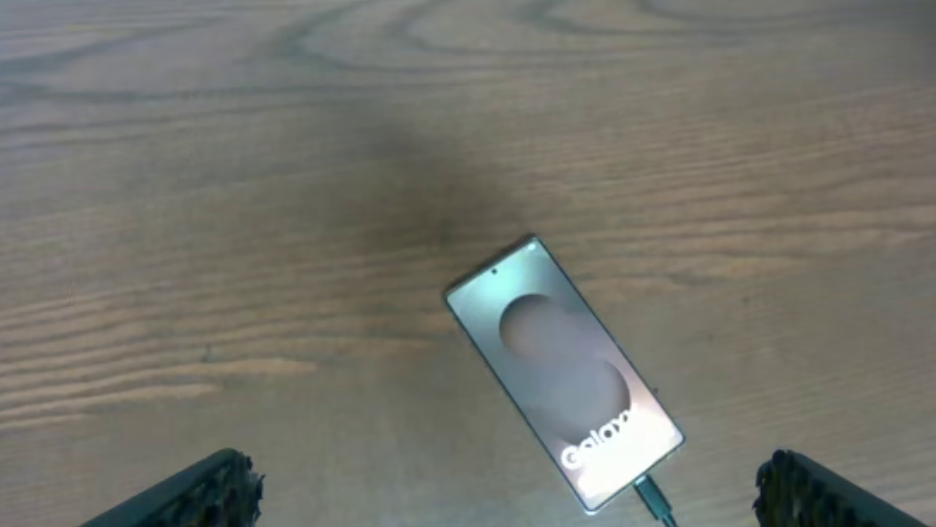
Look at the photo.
[request] Estimate the camera's range to the phone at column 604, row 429. (Unit: inches)
[reply] ~13.5 inches.
[request] Tell me whether the phone sits left of the fingers. (Y/N)
[reply] N.
